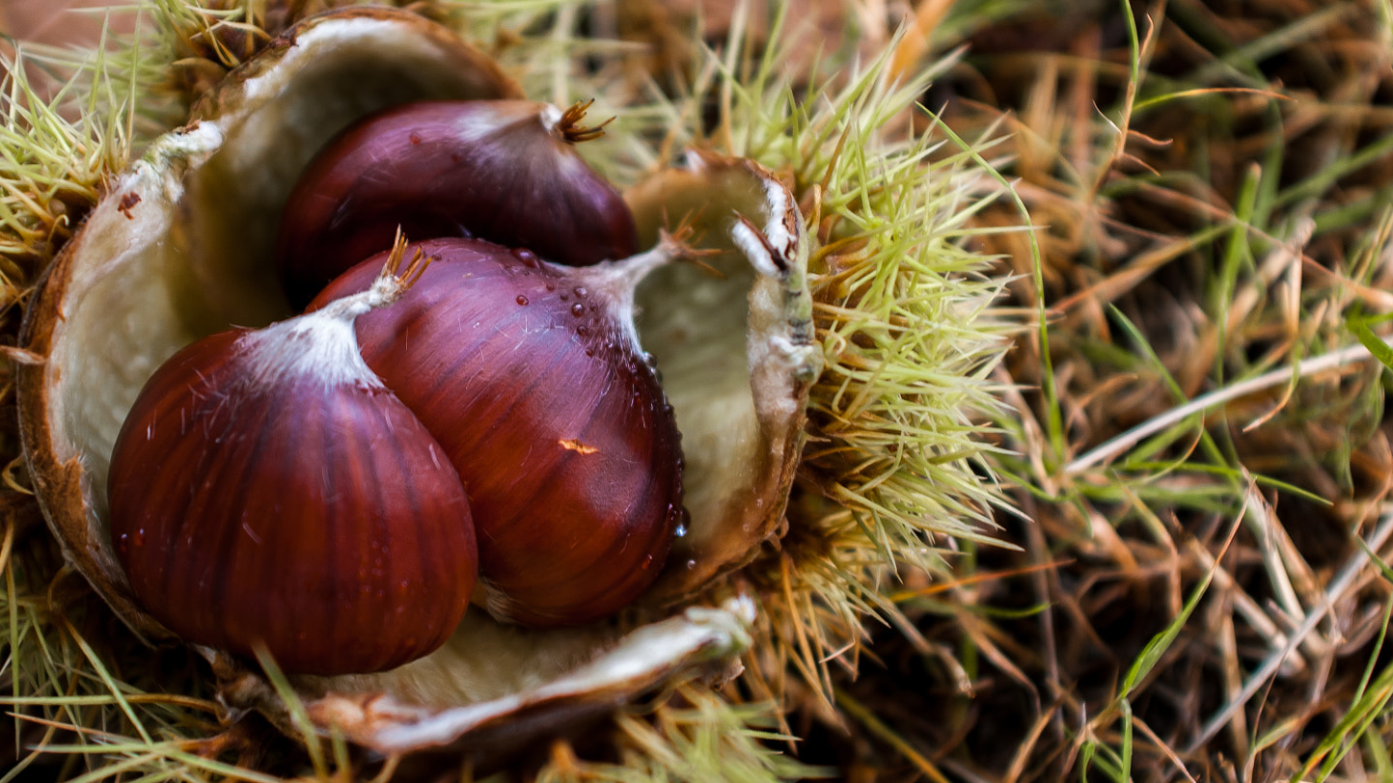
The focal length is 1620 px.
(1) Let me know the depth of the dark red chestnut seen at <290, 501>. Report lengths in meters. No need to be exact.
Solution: 0.12 m
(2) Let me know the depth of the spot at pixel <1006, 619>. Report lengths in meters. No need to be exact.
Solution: 0.17 m
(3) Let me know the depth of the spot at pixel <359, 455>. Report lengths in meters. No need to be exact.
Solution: 0.12 m
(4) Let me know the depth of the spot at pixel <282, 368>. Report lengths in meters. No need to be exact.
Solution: 0.13 m
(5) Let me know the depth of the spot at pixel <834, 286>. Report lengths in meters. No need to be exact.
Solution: 0.14 m
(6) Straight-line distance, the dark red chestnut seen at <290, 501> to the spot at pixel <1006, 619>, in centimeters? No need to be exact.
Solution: 9 cm
